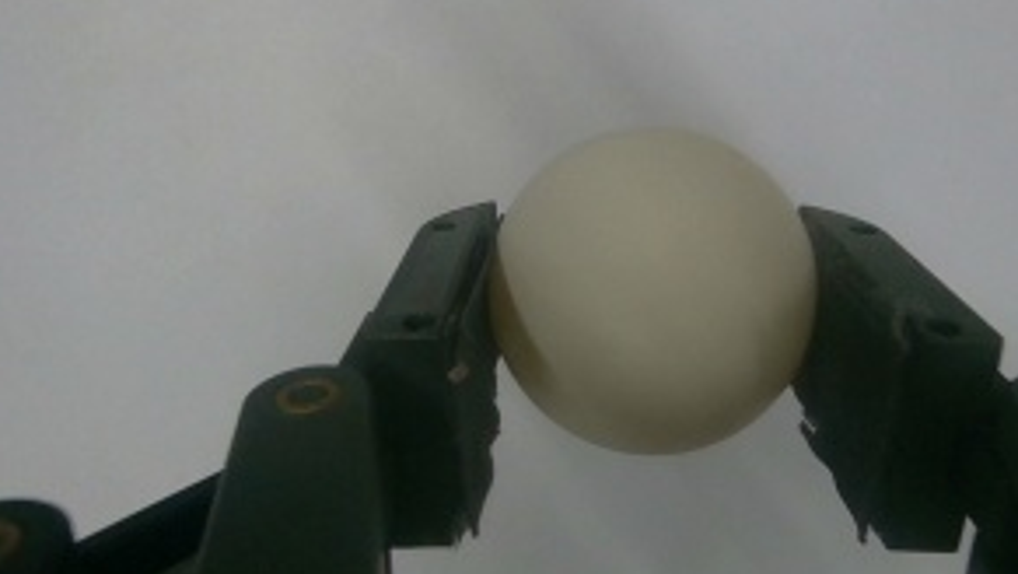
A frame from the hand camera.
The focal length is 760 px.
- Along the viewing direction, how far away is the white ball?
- approximately 83mm
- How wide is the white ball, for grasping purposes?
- approximately 38mm
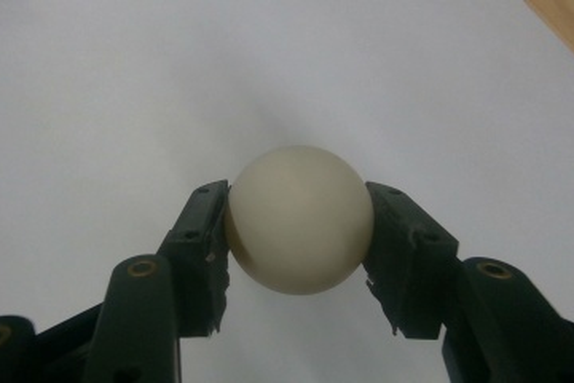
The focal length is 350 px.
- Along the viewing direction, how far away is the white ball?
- approximately 83mm
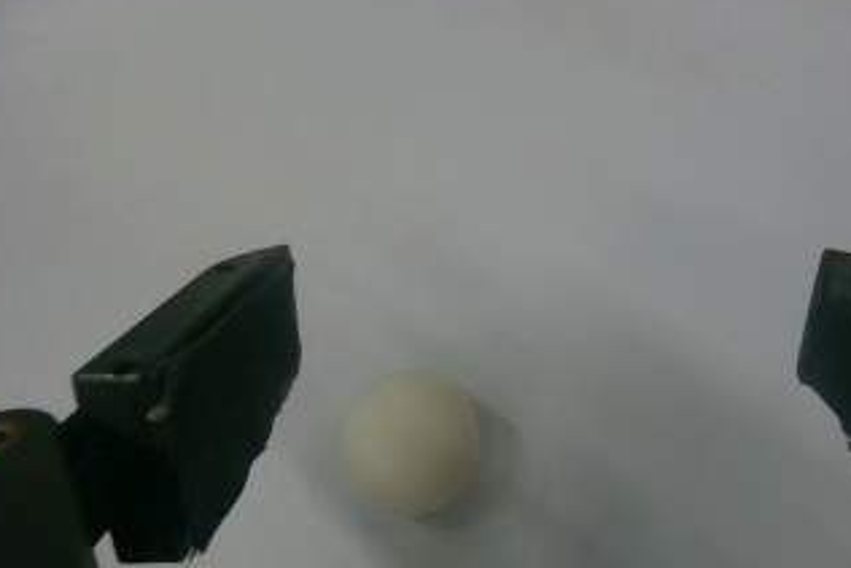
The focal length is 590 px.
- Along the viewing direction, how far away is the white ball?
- approximately 162mm
